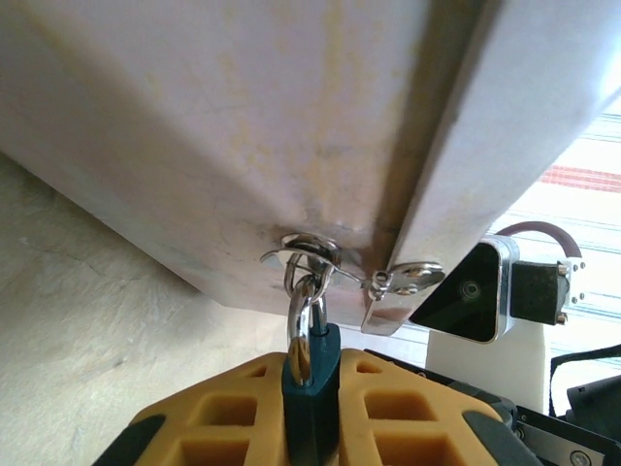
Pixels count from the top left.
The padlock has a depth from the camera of 8 cm.
